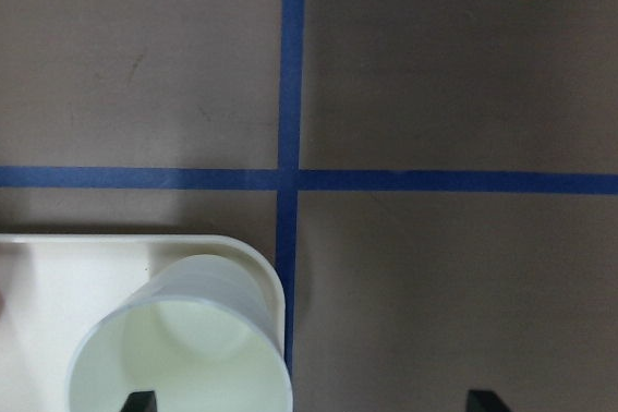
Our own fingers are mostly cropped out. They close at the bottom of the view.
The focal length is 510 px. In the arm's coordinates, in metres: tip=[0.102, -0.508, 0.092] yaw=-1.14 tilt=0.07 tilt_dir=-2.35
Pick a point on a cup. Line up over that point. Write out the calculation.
Cup: pixel (192, 337)
Going straight down, the gripper lands at: (297, 301)
Error right in the picture ≈ -0.053 m
Error up in the picture ≈ -0.017 m
Picture right, in the arm's axes = (cos(yaw), sin(yaw)) = (cos(-1.14), sin(-1.14)) = (0.418, -0.909)
Picture up, in the arm's axes = (-sin(yaw), cos(yaw)) = (0.909, 0.418)
Move = error right × picture right + error up × picture up = -0.053 × (0.418, -0.909) + (-0.017) × (0.909, 0.418) = (-0.038, 0.041) m
Target = tip + move = (0.102, -0.508) + (-0.038, 0.041) = (0.064, -0.467) m
Length of the move = √((-0.038)² + 0.041²) = 0.056 m
Lined up before the move (within 0.02 m)? 0.056 ≥ 0.02, so no
